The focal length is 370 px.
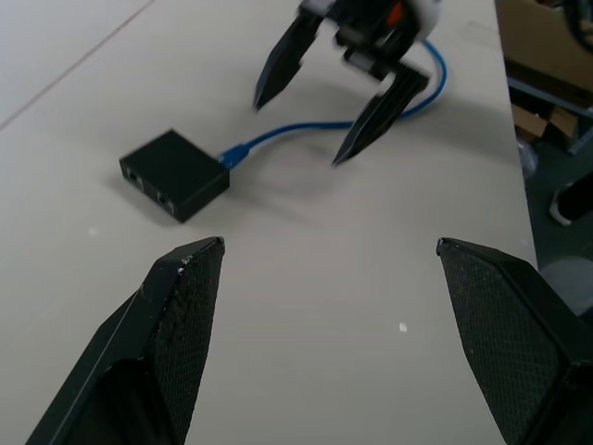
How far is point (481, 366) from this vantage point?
3.12 inches

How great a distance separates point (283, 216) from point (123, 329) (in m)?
0.180

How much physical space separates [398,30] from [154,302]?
222 millimetres

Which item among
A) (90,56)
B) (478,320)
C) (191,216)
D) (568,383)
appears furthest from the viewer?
(90,56)

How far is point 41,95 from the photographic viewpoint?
0.264m

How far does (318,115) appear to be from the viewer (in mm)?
294

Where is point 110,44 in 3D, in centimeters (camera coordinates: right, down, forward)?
(-16.0, -15.5, 31.2)

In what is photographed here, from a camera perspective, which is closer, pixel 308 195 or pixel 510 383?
pixel 510 383

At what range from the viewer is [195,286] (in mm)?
77

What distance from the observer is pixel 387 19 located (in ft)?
0.705

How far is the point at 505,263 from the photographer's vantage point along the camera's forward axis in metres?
0.075

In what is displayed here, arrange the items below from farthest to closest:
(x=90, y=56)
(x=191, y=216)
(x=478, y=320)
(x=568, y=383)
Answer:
(x=90, y=56) → (x=191, y=216) → (x=478, y=320) → (x=568, y=383)

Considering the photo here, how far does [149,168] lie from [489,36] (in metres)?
0.432

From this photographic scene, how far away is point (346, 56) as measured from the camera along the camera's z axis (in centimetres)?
24.9

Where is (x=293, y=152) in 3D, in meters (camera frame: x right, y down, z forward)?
(-0.002, -0.053, 0.270)

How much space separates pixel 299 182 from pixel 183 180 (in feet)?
0.255

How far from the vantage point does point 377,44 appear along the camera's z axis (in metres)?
0.224

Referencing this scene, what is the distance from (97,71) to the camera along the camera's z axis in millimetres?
289

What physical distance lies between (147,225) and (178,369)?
16.8cm

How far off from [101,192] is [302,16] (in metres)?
0.175

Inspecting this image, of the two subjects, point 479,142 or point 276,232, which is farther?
point 479,142

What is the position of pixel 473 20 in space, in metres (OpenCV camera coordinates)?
(0.223, -0.257, 0.454)

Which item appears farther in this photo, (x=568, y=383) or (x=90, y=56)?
(x=90, y=56)
